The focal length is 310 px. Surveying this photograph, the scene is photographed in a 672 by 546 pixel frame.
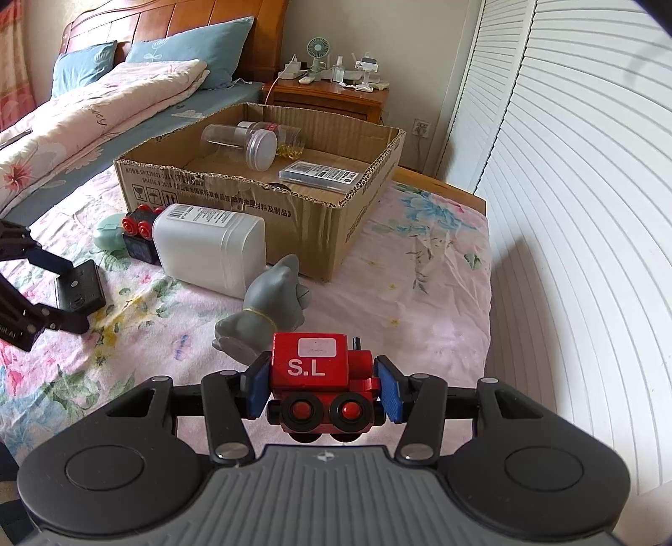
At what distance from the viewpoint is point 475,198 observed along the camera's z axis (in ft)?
1.376

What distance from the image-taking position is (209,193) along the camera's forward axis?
23.2 centimetres

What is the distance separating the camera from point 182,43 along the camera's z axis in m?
0.923

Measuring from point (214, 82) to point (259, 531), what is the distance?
1353 millimetres

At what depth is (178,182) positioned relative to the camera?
9.35 inches

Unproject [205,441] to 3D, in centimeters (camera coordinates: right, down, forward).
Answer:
(-7.5, 9.4, 16.5)

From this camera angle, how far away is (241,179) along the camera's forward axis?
0.707 feet

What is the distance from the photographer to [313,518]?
4.0cm

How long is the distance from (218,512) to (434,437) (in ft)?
0.154

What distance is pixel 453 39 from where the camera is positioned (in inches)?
38.84

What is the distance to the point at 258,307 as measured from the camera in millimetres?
193

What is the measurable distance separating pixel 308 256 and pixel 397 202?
18.3 centimetres

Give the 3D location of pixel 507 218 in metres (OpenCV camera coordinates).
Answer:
(0.339, -0.132, 0.512)

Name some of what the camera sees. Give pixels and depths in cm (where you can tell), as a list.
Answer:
- wooden nightstand [332,95]: 99.4 cm
- flat clear case [319,177]
- cardboard box [336,202]
- folded quilt [84,114]: 56.4 cm
- red toy train [324,384]: 11.5 cm

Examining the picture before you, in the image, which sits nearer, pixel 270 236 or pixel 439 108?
pixel 270 236

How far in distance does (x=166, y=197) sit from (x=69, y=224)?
18.1 centimetres

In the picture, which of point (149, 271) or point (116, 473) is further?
point (149, 271)

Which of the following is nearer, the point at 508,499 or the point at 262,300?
the point at 508,499
